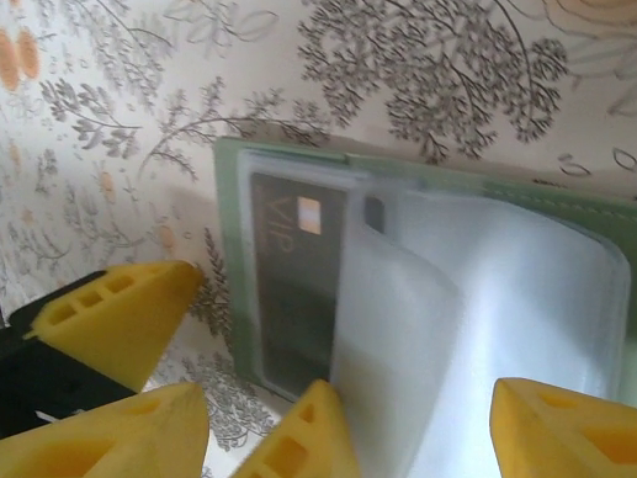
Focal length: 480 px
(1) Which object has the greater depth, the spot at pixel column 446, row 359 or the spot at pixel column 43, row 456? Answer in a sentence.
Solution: That would be the spot at pixel column 446, row 359.
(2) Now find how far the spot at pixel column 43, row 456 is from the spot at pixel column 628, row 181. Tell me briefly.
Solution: About 11.7 centimetres.
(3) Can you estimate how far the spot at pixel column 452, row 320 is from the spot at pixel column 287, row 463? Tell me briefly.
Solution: About 5.9 centimetres.
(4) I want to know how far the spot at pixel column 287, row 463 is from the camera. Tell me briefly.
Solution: Approximately 13.2 centimetres.
